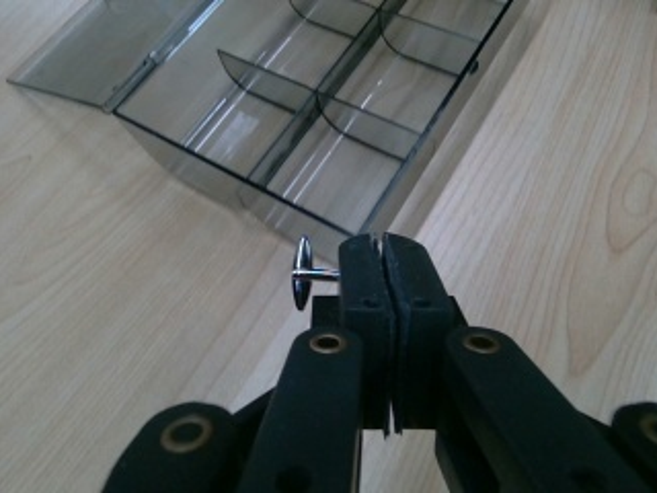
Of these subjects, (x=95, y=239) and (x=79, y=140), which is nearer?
(x=95, y=239)

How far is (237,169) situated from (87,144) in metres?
0.089

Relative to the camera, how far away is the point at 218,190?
20.1 centimetres

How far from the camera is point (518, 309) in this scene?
7.16 inches

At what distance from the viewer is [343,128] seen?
0.711 ft

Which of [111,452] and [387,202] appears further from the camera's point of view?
[111,452]

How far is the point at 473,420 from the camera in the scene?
0.062 m

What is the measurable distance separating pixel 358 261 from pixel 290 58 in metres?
0.188

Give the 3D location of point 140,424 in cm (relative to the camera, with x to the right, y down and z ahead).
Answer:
(-7.6, 7.2, 18.1)

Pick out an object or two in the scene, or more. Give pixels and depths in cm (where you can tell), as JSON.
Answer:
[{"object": "box", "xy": [308, 103], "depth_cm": 20.6}, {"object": "small silver stud", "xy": [302, 274]}]

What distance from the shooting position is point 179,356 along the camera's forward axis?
19.0 cm

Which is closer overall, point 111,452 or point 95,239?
point 111,452

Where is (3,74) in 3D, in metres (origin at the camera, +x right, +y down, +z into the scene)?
(-0.198, -0.104, 0.271)

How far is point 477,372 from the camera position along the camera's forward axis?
65 millimetres

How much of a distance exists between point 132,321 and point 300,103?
12.9 cm

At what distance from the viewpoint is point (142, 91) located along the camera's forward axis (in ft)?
0.643

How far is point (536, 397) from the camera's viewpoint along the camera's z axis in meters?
0.059

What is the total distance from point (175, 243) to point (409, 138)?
0.118m
